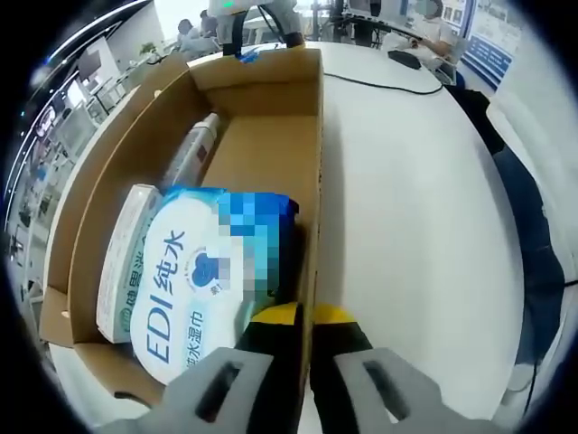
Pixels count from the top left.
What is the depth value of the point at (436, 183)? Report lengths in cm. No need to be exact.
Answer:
The camera is 17 cm from the point at (436, 183).
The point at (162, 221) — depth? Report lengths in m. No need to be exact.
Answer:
About 0.09 m.
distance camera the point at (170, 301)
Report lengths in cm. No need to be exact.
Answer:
Its depth is about 7 cm.
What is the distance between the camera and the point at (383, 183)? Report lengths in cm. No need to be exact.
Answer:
Somewhere near 17 cm.
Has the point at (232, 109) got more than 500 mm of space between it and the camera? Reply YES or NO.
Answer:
NO
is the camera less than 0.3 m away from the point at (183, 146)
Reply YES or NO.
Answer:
YES
